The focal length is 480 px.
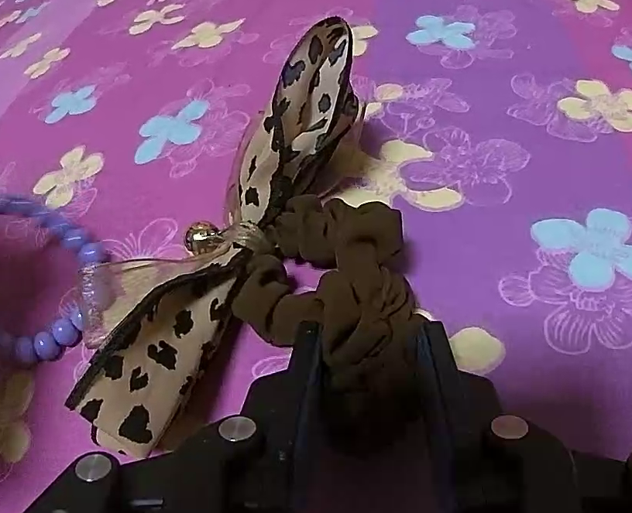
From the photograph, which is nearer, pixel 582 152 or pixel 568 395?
pixel 568 395

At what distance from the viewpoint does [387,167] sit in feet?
0.574

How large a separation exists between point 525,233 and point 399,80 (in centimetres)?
9.9

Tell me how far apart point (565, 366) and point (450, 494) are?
0.235 ft

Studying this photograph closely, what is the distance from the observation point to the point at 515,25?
222 millimetres

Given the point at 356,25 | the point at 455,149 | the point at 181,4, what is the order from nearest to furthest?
the point at 455,149 < the point at 356,25 < the point at 181,4

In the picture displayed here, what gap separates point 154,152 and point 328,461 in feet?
0.506

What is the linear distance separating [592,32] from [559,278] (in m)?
0.169

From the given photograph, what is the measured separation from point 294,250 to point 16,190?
17.1 centimetres

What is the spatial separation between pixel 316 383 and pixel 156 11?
323 millimetres

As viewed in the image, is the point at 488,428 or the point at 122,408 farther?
the point at 122,408

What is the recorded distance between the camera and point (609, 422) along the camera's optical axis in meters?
0.107

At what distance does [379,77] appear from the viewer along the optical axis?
8.28 inches

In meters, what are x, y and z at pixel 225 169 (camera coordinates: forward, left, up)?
(0.190, 0.037, 0.035)

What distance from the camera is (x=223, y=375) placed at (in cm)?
13.8

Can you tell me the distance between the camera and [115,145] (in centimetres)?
21.7

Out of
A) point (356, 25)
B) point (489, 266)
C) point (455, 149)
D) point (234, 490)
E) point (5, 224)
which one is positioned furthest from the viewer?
point (356, 25)

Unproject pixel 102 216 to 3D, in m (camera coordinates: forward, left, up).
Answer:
(0.188, 0.091, 0.015)

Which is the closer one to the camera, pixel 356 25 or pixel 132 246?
pixel 132 246

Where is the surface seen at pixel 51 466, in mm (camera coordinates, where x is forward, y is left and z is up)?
(128, 87, -69)

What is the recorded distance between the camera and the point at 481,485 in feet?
0.216

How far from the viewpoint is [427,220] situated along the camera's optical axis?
15.8 cm

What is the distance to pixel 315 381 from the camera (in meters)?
0.097
